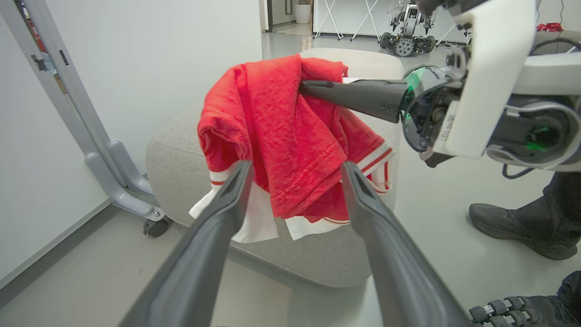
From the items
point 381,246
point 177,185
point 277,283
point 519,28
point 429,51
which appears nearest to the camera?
point 381,246

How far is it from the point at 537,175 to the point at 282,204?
1.254 m

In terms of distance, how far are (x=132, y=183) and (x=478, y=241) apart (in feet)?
3.560

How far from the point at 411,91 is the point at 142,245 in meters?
0.761

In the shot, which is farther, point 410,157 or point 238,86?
point 410,157

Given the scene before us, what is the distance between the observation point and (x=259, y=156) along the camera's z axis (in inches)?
7.00

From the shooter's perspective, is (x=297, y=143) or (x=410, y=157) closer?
(x=297, y=143)

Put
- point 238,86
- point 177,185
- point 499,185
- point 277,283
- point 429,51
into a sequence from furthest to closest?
point 429,51 > point 499,185 > point 277,283 > point 177,185 > point 238,86

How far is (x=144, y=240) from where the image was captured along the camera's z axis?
64.0cm

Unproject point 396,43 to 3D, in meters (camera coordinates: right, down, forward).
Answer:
(1.258, -1.329, 2.580)

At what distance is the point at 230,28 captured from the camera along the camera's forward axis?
102.3 centimetres

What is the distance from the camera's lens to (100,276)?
1.805 feet

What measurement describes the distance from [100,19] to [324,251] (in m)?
0.779

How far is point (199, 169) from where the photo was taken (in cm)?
43.1

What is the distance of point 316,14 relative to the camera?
3.423 m

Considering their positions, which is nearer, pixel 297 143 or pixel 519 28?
pixel 519 28

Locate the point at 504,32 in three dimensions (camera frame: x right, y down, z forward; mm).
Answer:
(98, -57, 96)

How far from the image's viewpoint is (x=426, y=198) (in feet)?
2.555

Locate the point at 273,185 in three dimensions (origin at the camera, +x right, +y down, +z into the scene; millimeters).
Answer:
(-13, 23, 172)

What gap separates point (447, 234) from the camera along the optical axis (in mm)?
658

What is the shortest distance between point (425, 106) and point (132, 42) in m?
0.808

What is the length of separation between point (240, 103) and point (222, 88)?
0.054 feet

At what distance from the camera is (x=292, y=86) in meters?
0.171
